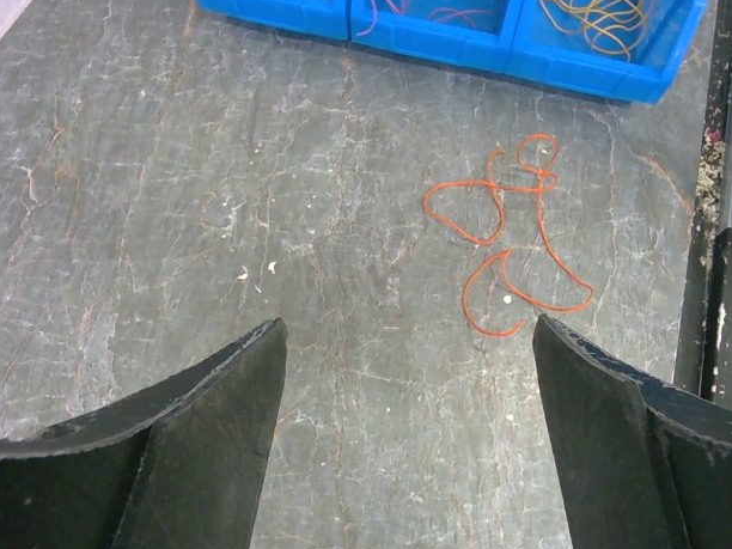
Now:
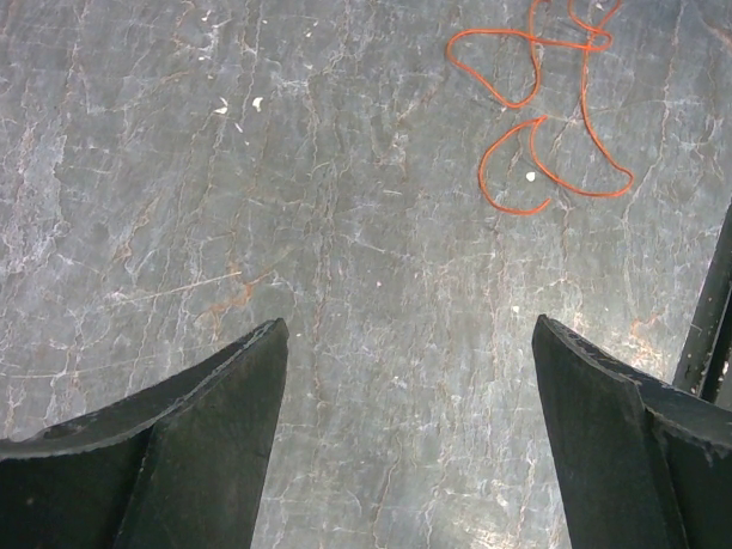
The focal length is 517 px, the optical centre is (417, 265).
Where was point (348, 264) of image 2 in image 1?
[360, 395]
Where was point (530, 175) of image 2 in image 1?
[507, 298]
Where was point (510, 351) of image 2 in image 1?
[510, 456]
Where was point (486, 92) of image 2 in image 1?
[460, 234]
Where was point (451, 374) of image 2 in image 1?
[461, 485]
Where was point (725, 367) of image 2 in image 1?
hidden
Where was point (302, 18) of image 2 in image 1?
[303, 193]
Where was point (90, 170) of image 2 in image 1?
[137, 340]
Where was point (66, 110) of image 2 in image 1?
[116, 292]
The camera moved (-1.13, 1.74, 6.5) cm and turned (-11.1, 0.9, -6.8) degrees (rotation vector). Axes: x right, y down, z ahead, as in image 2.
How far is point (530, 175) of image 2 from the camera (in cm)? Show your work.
Same point in image 1: (507, 298)
Lens distortion: small
Without the rotation = (507, 298) rotated by (11.1, -0.9, 6.8) degrees = (500, 208)
Shift in y = 208 − 175 = 33 px
Pixels from centre = 208 − 265 = -57 px
Depth = (focal length × move down − pixels from centre × move ahead) / shift = (517 × 1.74 − (-57) × 6.5) / 33 = (899.58 − (-370.5)) / 33 = 1270.08 / 33 = 38.5 cm
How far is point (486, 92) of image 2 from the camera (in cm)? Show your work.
Same point in image 1: (460, 234)
Lens distortion: small
Without the rotation = (460, 234) rotated by (11.1, -0.9, 6.8) degrees = (463, 136)
Shift in y = 136 − 92 = 44 px
Pixels from centre = 136 − 265 = -129 px
Depth = (focal length × move down − pixels from centre × move ahead) / shift = (517 × 1.74 − (-129) × 6.5) / 44 = (899.58 − (-838.5)) / 44 = 1738.08 / 44 = 39.5 cm
